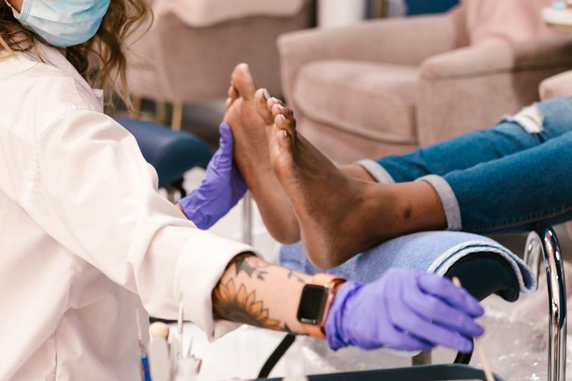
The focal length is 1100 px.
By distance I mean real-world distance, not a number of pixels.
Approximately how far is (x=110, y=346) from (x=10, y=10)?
0.37 m

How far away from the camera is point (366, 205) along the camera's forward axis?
155 cm

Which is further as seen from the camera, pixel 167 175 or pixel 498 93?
pixel 498 93

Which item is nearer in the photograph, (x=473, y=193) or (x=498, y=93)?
(x=473, y=193)

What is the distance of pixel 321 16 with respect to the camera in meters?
4.46

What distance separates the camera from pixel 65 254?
102cm

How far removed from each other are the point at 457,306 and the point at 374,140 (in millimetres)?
2438

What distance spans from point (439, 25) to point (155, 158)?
5.62 ft

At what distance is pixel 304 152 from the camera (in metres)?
1.48

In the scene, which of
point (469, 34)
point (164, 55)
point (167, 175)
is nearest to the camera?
point (167, 175)

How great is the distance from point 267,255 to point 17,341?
5.55ft

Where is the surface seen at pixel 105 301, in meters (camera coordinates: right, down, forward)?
(-0.18, 0.11, 1.10)

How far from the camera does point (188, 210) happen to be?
1.53 meters

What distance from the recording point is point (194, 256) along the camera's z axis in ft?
2.77

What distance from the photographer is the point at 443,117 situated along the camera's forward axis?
2.87m

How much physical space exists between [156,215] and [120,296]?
0.28 m

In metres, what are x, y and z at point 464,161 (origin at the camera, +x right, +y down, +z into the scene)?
(0.31, -0.05, 1.88)

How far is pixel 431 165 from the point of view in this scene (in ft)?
6.04

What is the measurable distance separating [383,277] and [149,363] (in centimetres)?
19

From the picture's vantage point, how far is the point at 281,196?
1.60 meters

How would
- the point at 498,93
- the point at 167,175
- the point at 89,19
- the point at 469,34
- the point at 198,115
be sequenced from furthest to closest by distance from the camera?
the point at 198,115, the point at 469,34, the point at 498,93, the point at 167,175, the point at 89,19

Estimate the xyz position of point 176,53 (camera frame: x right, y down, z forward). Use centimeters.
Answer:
(-43, -54, 434)
